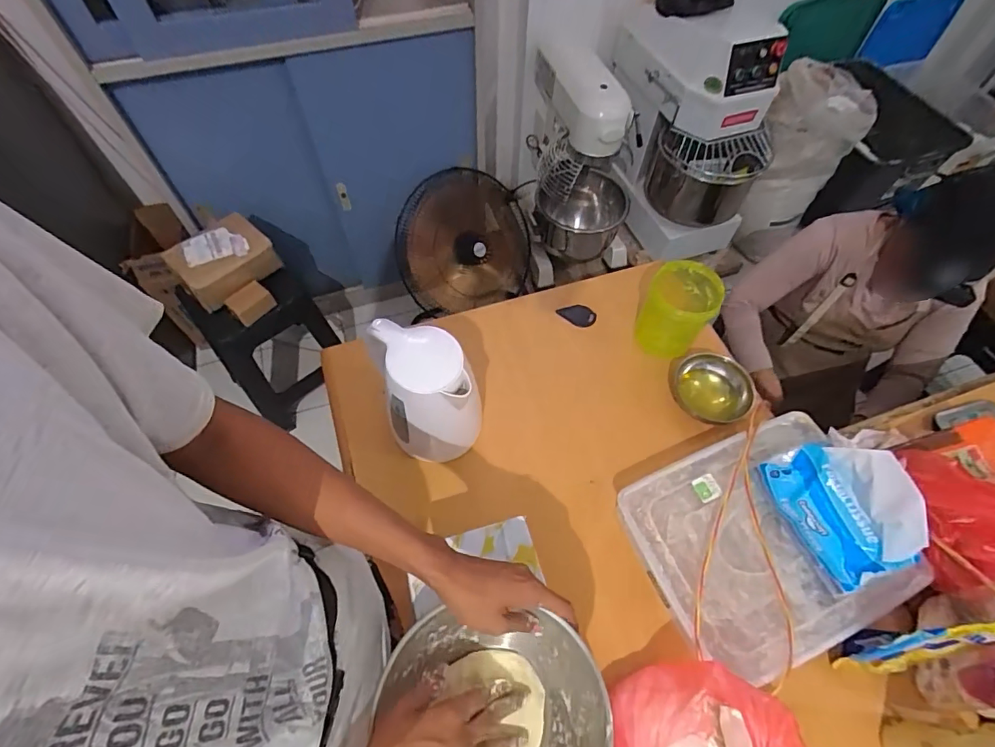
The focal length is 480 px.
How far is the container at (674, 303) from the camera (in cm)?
86.1
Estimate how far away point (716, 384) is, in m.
0.807
